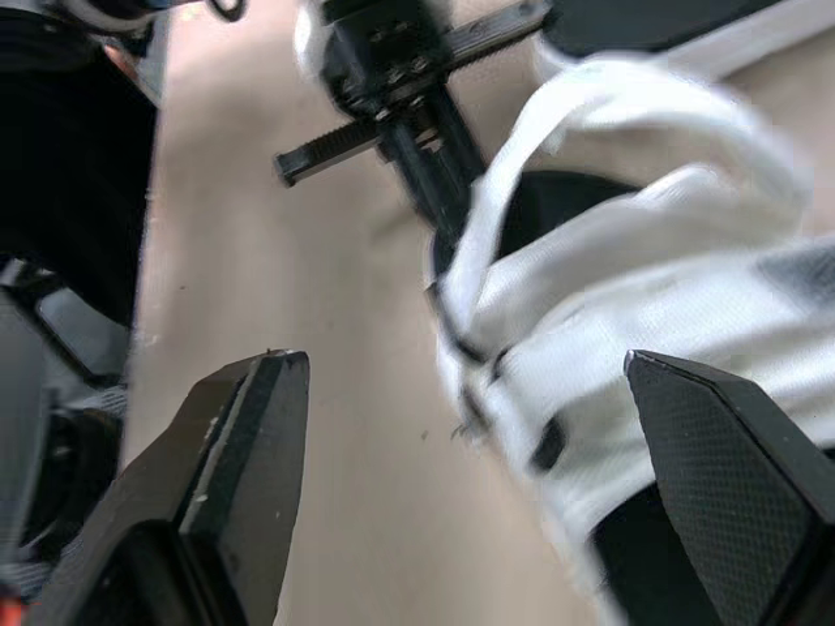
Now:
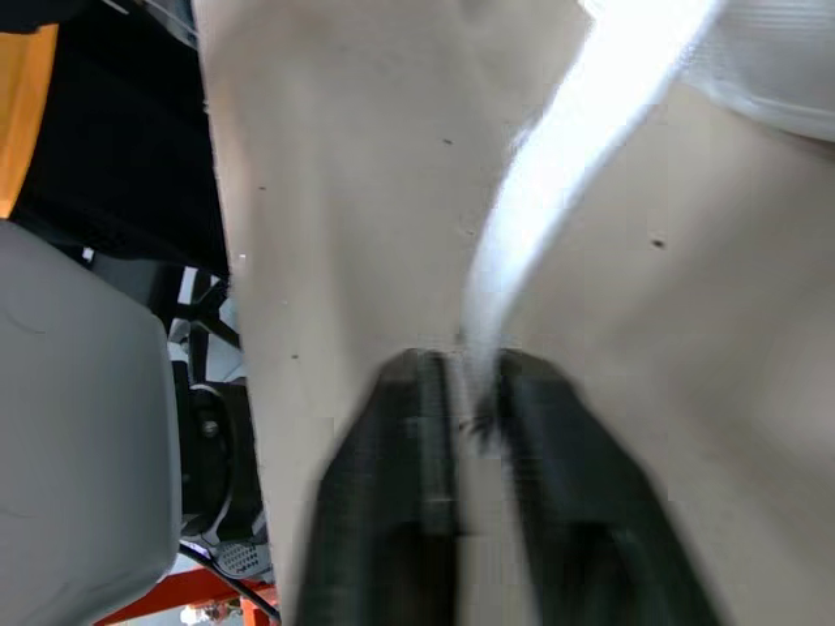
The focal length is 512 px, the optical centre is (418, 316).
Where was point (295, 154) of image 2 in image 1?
[221, 272]
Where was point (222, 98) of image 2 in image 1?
[169, 192]
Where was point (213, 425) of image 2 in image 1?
[64, 451]
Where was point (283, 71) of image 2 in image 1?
[230, 202]
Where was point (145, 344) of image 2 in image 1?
[35, 375]
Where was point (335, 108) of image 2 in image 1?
[262, 255]
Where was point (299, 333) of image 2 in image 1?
hidden
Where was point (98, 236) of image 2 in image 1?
out of view
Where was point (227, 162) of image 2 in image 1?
[159, 247]
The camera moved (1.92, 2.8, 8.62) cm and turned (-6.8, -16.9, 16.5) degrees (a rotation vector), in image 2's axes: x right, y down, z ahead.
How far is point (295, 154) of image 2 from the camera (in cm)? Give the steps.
Match in image 1: (221, 272)
Lens distortion: small
Corrected for the turn = (221, 272) rotated by (6.8, 16.9, -16.5) degrees = (365, 249)
Disparity in y = 249 − 154 = 95 px
Pixels from centre = 249 − 316 = -67 px
Depth = (focal length × move down − pixels from centre × move ahead) ÷ disparity = (512 × 2.8 − (-67) × 8.62) ÷ 95 = (1433.6 − (-577.54)) ÷ 95 = 2011.14 ÷ 95 = 21.2 cm
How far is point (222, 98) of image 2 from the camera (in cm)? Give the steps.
Match in image 1: (169, 192)
Lens distortion: small
Corrected for the turn = (169, 192) rotated by (6.8, 16.9, -16.5) degrees = (300, 193)
Disparity in y = 193 − 98 = 95 px
Pixels from centre = 193 − 316 = -123 px
Depth = (focal length × move down − pixels from centre × move ahead) ÷ disparity = (512 × 2.8 − (-123) × 8.62) ÷ 95 = (1433.6 − (-1060.26)) ÷ 95 = 2493.86 ÷ 95 = 26.3 cm
